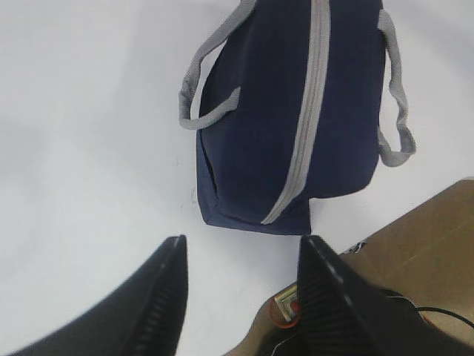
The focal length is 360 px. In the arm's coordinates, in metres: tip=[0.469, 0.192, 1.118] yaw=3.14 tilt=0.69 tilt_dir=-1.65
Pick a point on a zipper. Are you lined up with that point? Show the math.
Zipper: pixel (318, 48)
Spot straight below the gripper: (222, 283)
Offset right in the image: about 0.067 m
Offset up in the image: about 0.173 m
Image right, in the arm's axes = (cos(yaw), sin(yaw)) = (cos(3.14), sin(3.14)) = (-1.000, 0.002)
Image up, in the arm's axes = (-sin(yaw), cos(yaw)) = (-0.002, -1.000)
Move = offset right * image right + offset up * image up = 0.067 * (-1.000, 0.002) + 0.173 * (-0.002, -1.000) = (-0.067, -0.173) m
Goal = tip + move = (0.469, 0.192) + (-0.067, -0.173) = (0.402, 0.019) m
Length of the move = sqrt((-0.067)^2 + (-0.173)^2) = 0.186 m
Lined up (within 0.02 m)? 0.186 >= 0.02, so no
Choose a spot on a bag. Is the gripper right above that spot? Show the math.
Bag: pixel (289, 135)
Spot straight below the gripper: (222, 283)
Offset right in the image: about 0.044 m
Offset up in the image: about 0.104 m
Image right, in the arm's axes = (cos(yaw), sin(yaw)) = (cos(3.14), sin(3.14)) = (-1.000, 0.002)
Image up, in the arm's axes = (-sin(yaw), cos(yaw)) = (-0.002, -1.000)
Move = offset right * image right + offset up * image up = 0.044 * (-1.000, 0.002) + 0.104 * (-0.002, -1.000) = (-0.044, -0.104) m
Goal = tip + move = (0.469, 0.192) + (-0.044, -0.104) = (0.425, 0.088) m
Length of the move = sqrt((-0.044)^2 + (-0.104)^2) = 0.113 m
Lined up (within 0.02 m)? 0.113 >= 0.02, so no
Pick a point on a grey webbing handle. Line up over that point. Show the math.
Grey webbing handle: pixel (195, 67)
Spot straight below the gripper: (222, 283)
Offset right in the image: about -0.035 m
Offset up in the image: about 0.214 m
Image right, in the arm's axes = (cos(yaw), sin(yaw)) = (cos(3.14), sin(3.14)) = (-1.000, 0.002)
Image up, in the arm's axes = (-sin(yaw), cos(yaw)) = (-0.002, -1.000)
Move = offset right * image right + offset up * image up = -0.035 * (-1.000, 0.002) + 0.214 * (-0.002, -1.000) = (0.035, -0.214) m
Goal = tip + move = (0.469, 0.192) + (0.035, -0.214) = (0.504, -0.022) m
Length of the move = sqrt(0.035^2 + (-0.214)^2) = 0.217 m
Lined up before the move (within 0.02 m)? 0.217 >= 0.02, so no
